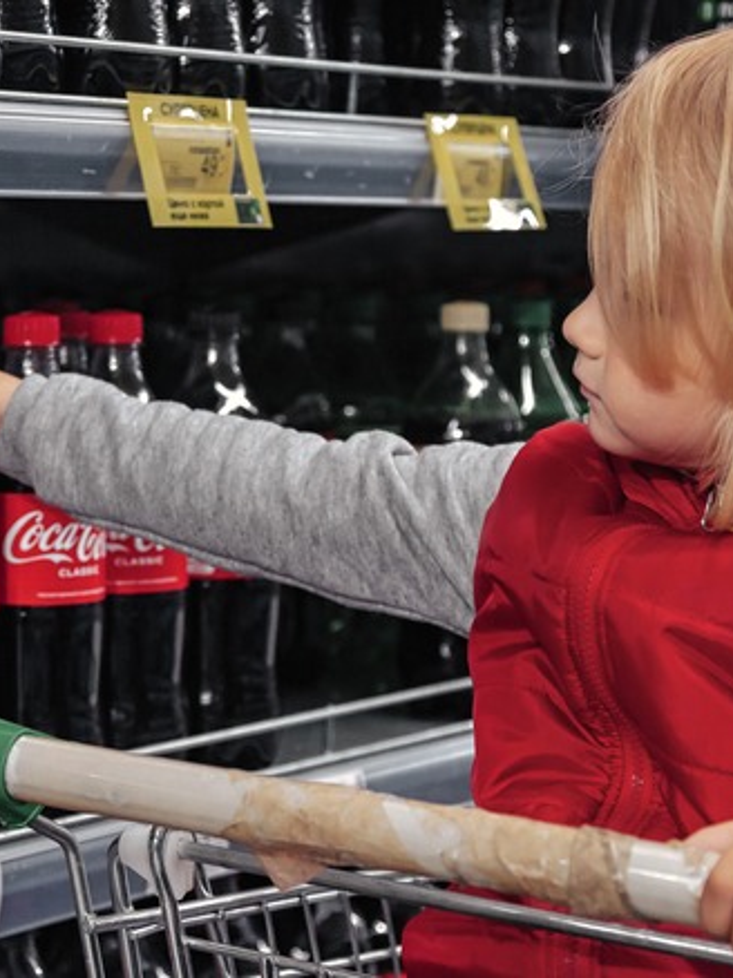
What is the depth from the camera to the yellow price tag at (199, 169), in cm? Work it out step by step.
Opposite edges: (128, 93), (271, 227)
Actual span parallel to the image plane ~ 16.0 cm
Span in the image = sqrt((271 - 128)**2 + (227 - 93)**2) = 196 px
Focal length ~ 2000 px
Depth = focal length * actual span / span in the image = 2000 * 16.0 / 196 = 163.3 cm
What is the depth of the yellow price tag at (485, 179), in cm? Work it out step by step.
Opposite edges: (426, 116), (544, 228)
Actual span parallel to the image plane ~ 15.6 cm
Span in the image = sqrt((544 - 426)**2 + (228 - 116)**2) = 163 px
Depth = focal length * actual span / span in the image = 2000 * 15.6 / 163 = 191.4 cm
